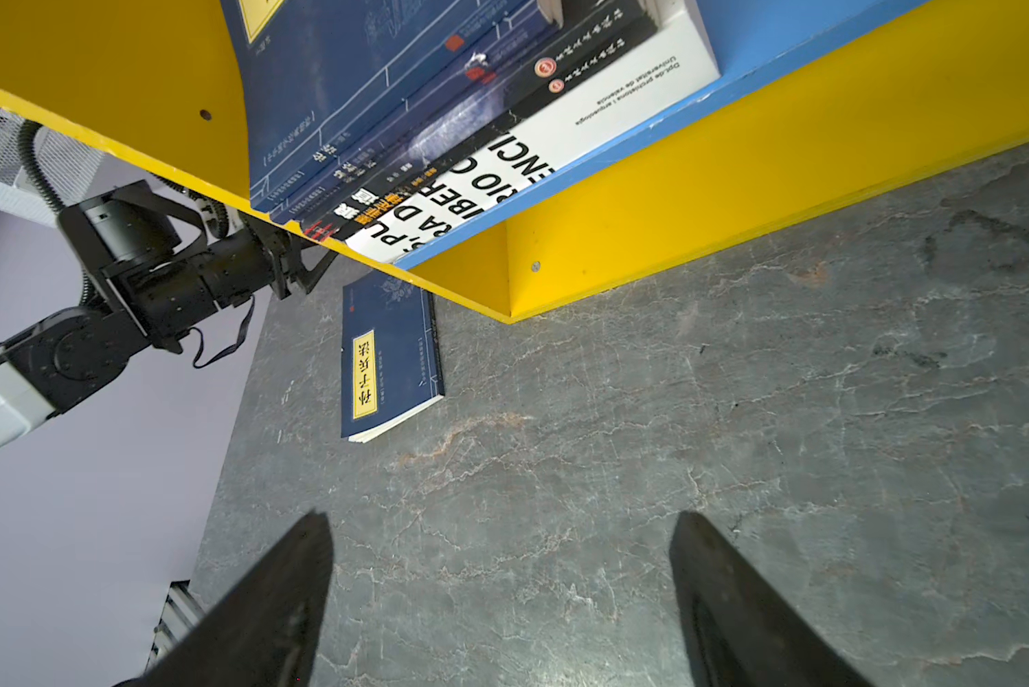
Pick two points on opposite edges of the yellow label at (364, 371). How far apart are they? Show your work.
Actual size ≈ 8.7 cm
Edge pixels: (364, 334), (365, 416)
Size in the image = √((365 - 364)² + (416 - 334)²) = 82 px
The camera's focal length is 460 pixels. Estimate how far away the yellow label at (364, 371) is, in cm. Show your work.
Depth = focal length · actual size / size in the image = 460 · 8.7 / 82 = 48.8 cm
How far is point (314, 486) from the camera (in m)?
0.55
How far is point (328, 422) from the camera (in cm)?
57.4
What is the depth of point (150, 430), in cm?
70.1
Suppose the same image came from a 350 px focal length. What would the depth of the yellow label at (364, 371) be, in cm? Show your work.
Depth = focal length · actual size / size in the image = 350 · 8.7 / 82 = 37.1 cm
